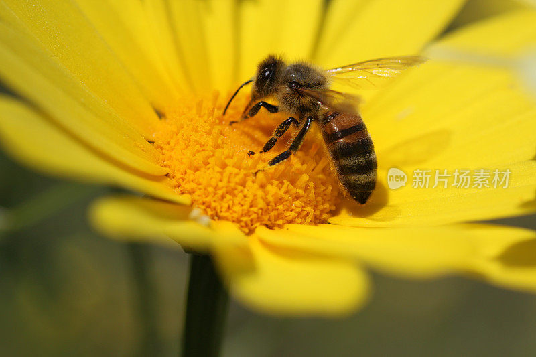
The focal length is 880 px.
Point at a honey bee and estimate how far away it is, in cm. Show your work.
Position in the image: (323, 111)
Edge pixels: (257, 69), (374, 151)
Size in pixels = sqrt((374 - 257)^2 + (151 - 69)^2) = 143 px
True size: about 1.2 cm
Depth = focal length * true size / size in pixels = 880 * 1.2 / 143 = 7.4 cm
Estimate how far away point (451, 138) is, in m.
0.076
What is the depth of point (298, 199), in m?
0.068
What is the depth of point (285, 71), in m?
0.074
